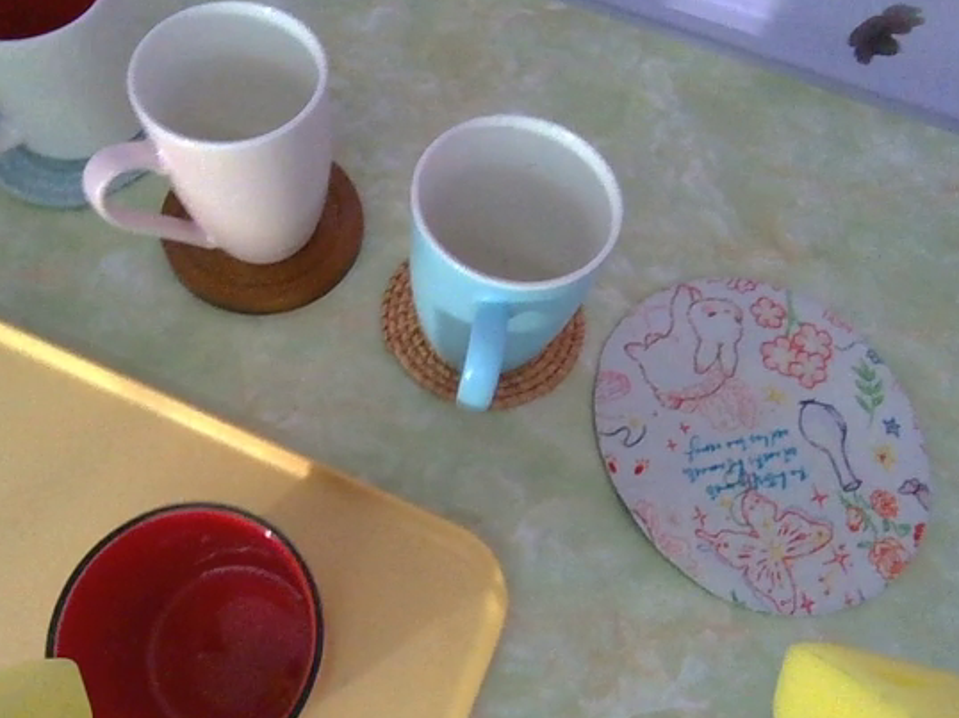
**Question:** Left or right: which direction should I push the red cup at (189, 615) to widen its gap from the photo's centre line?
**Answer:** Left

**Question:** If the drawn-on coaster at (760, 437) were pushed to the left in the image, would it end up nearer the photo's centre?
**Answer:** Yes

